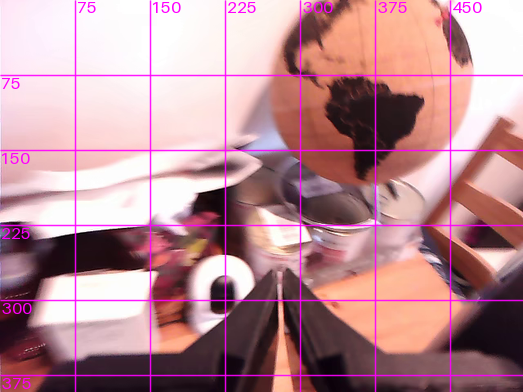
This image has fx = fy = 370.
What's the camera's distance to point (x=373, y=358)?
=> 5.6 cm.
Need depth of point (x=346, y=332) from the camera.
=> 8.7 cm.
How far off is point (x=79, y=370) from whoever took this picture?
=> 5.6 cm.
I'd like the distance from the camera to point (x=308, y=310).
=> 9.8 cm.
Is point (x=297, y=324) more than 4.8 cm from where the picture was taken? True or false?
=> True.
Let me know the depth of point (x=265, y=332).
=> 9.5 cm.
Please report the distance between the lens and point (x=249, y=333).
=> 8.7 cm.
